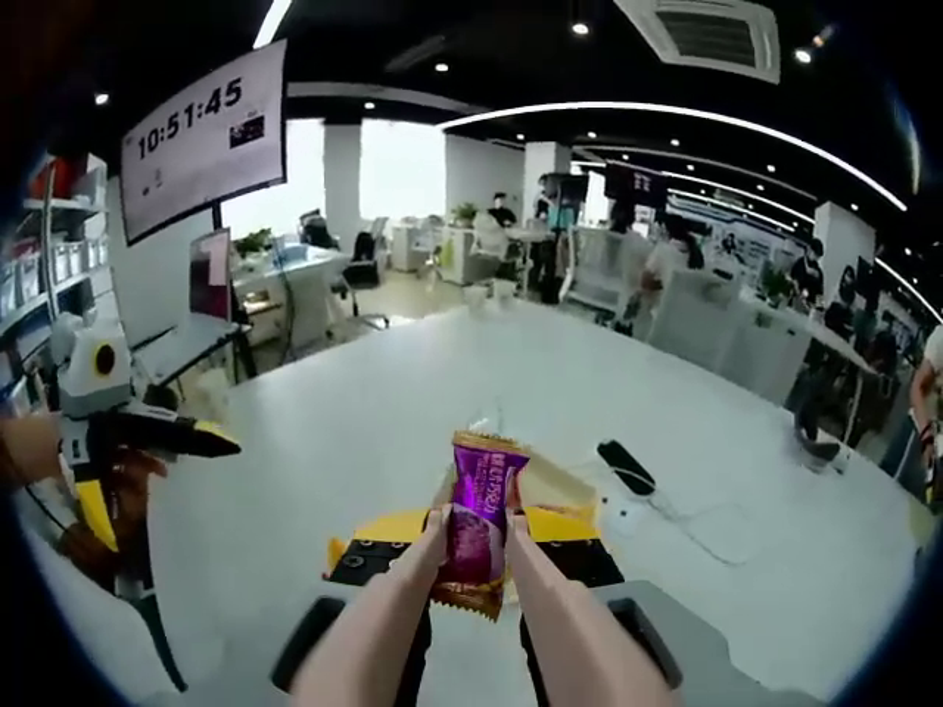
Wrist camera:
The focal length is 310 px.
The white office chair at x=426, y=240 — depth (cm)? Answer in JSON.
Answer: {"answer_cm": 422.3}
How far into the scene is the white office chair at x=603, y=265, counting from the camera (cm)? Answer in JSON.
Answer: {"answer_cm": 184.6}
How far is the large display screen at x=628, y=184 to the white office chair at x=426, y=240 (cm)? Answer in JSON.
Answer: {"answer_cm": 294.6}
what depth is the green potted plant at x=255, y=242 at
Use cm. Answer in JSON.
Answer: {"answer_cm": 199.5}
